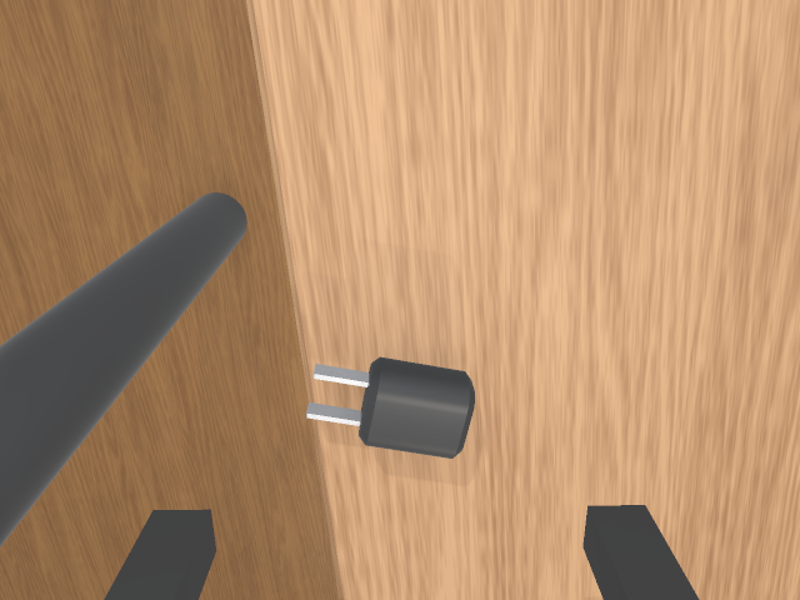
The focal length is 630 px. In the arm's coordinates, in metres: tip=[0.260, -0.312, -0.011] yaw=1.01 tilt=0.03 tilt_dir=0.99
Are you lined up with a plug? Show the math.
Plug: at (404, 406)
Going straight down, the gripper lands at: (393, 407)
Error right in the image ≈ 0.003 m
Error up in the image ≈ 0.001 m
Image right, in the arm's axes = (cos(yaw), sin(yaw)) = (cos(1.01), sin(1.01)) = (0.532, 0.847)
Image up, in the arm's axes = (-sin(yaw), cos(yaw)) = (-0.847, 0.532)
Move = error right × image right + error up × image up = 0.003 × (0.532, 0.847) + 0.001 × (-0.847, 0.532) = (0.001, 0.003) m
Target = tip + move = (0.260, -0.312) + (0.001, 0.003) = (0.261, -0.309) m
Distance to move = √(0.001² + 0.003²) = 0.003 m
Lined up (within 0.02 m)? 0.003 < 0.02, so yes
